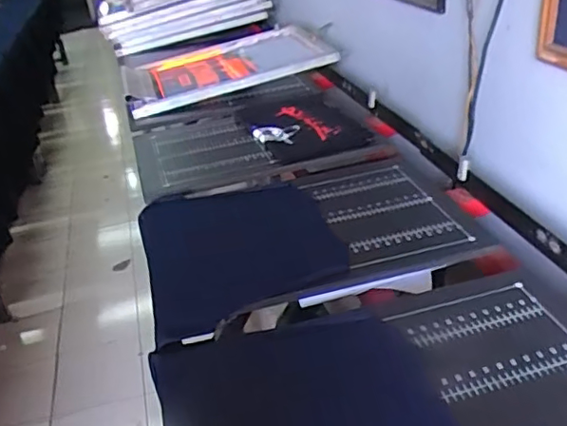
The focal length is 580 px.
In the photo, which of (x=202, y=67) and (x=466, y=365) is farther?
(x=202, y=67)

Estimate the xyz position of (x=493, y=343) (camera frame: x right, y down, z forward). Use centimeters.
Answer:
(28.6, 17.8, 78.8)

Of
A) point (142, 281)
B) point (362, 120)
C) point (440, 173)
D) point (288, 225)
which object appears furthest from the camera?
point (142, 281)

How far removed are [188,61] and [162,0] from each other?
32.0 centimetres

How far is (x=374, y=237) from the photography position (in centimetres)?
102.9

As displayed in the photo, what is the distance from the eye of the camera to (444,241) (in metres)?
1.017

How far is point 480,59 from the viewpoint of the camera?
109.6cm

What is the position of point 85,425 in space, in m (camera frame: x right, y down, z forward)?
(-0.588, 0.629, 1.714)

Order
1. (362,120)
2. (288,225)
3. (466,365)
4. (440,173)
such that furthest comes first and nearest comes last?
(362,120) → (440,173) → (288,225) → (466,365)

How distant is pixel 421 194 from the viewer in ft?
3.733

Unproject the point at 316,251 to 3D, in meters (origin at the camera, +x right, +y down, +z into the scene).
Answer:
(0.059, 0.068, 1.022)

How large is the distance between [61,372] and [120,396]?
330mm

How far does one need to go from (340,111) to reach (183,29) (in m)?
0.916

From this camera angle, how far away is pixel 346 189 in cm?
117.5

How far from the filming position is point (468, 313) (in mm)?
844

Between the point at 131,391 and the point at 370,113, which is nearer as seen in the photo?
the point at 370,113

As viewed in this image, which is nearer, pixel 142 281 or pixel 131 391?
pixel 131 391

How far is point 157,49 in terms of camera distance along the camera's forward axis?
7.077ft

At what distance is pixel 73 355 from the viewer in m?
2.121

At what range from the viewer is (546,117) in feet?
3.627

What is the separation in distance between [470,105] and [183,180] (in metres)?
0.636

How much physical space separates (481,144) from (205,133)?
69.9cm

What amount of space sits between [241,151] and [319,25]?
2.670 feet
